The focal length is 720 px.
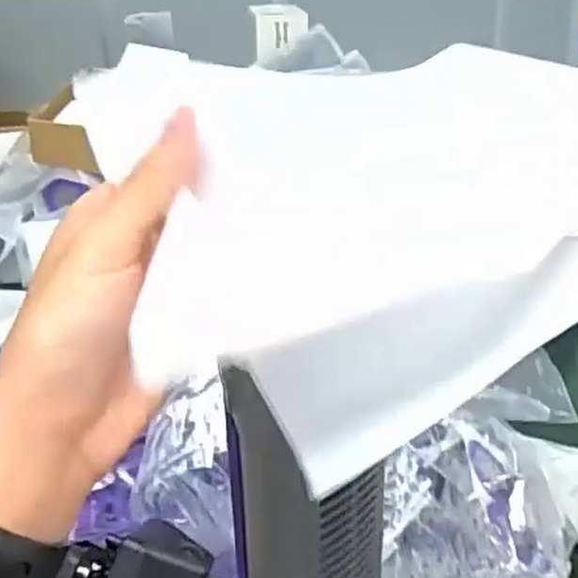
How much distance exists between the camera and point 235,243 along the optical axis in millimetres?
257

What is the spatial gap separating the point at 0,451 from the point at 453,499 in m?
0.436

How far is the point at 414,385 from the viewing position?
24.4 cm

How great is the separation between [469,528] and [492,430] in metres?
0.088

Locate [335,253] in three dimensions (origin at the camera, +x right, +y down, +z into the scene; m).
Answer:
(0.017, -0.013, 0.258)

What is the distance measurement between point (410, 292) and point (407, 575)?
0.345 metres

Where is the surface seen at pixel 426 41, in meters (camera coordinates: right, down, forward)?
(0.500, -0.900, 2.529)

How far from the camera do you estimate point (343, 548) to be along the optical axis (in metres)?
0.375

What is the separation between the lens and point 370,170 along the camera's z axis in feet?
0.904

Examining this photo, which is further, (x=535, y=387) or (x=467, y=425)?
(x=535, y=387)

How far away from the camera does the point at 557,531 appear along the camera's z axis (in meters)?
0.557

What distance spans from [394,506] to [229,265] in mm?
350

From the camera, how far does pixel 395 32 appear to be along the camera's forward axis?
8.300ft

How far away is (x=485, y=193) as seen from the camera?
0.261m

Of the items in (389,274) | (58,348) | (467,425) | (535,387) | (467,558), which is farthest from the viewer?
(535,387)

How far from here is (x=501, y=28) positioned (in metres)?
2.526

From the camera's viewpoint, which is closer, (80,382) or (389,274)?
(80,382)

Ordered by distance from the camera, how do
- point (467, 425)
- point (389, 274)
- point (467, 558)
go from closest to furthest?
point (389, 274) < point (467, 558) < point (467, 425)

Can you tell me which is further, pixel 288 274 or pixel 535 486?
pixel 535 486

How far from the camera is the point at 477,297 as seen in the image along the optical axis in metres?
0.247

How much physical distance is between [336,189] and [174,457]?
13.87 inches

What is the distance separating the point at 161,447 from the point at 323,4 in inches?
87.24

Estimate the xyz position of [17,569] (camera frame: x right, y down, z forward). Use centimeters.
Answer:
(-8.1, 8.4, 22.4)
